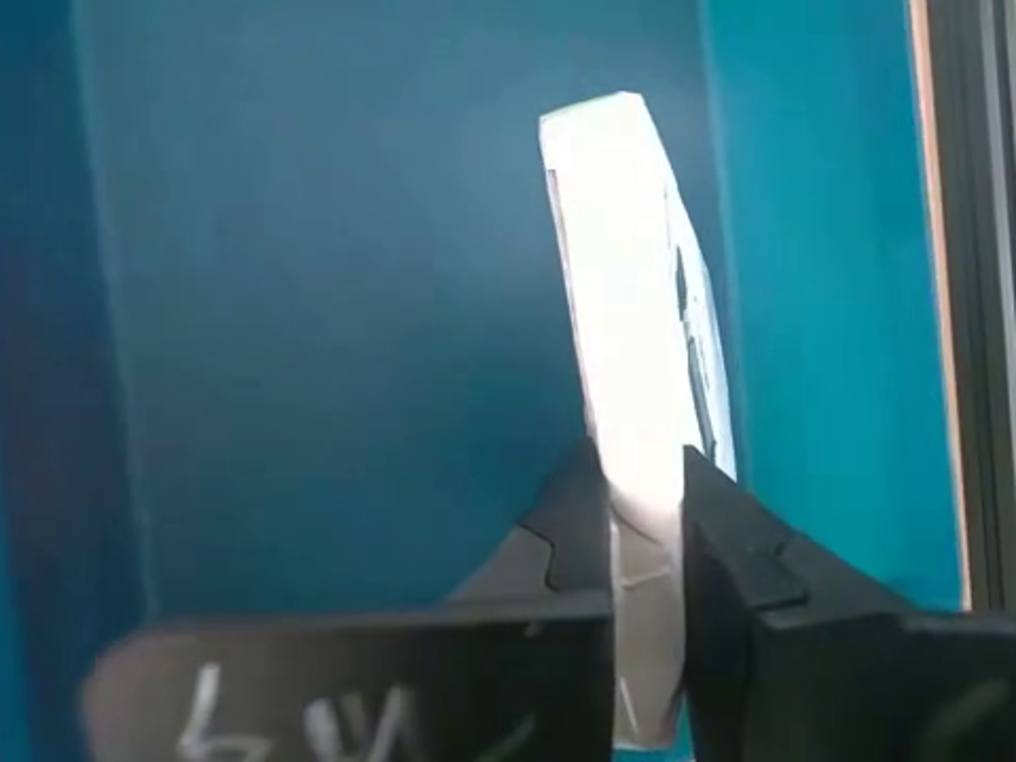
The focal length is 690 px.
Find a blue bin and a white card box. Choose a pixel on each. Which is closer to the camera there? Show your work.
Blue bin: at (316, 276), depth ≈ 17.1 cm
White card box: at (621, 297), depth ≈ 8.9 cm
Depths: 8.9 < 17.1
Answer: white card box
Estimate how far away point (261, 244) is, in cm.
16.6
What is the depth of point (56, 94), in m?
0.145
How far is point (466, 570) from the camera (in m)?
0.184
